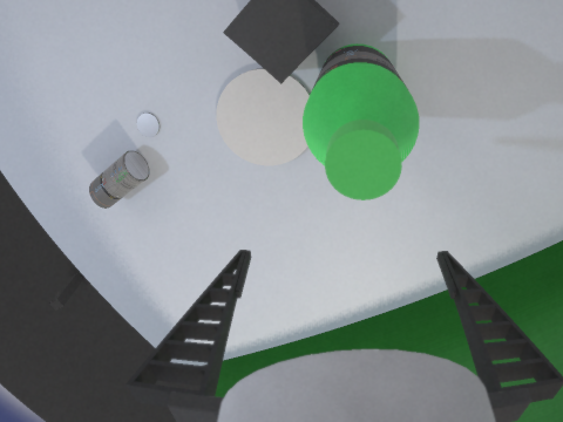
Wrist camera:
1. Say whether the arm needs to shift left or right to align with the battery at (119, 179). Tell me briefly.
Confirmed: left.
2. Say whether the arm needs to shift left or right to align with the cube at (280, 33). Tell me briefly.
Confirmed: left.
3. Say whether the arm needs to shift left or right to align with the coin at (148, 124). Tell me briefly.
Confirmed: left.
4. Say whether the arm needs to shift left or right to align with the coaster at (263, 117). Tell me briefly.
Confirmed: left.
